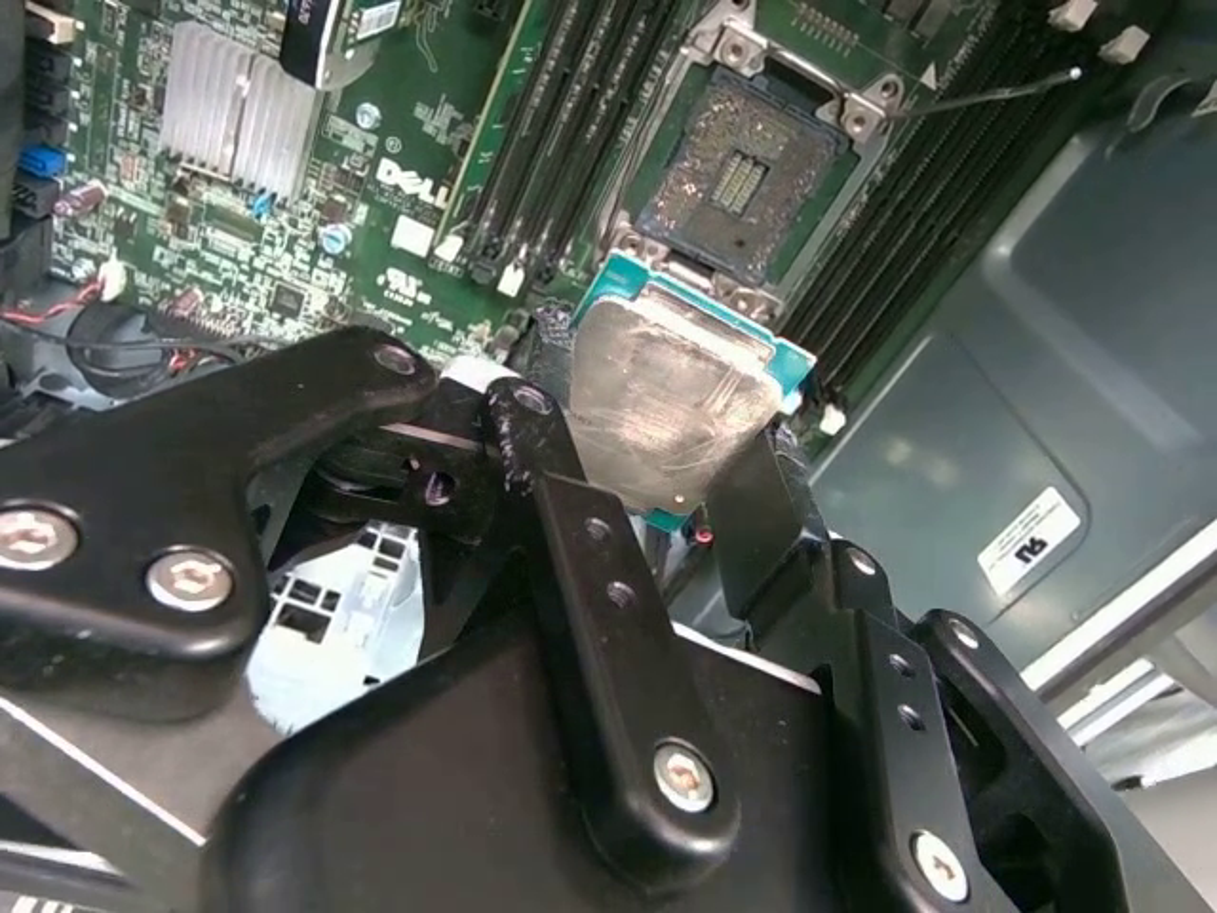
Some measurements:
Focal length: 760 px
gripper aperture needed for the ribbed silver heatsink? 1.8 inches
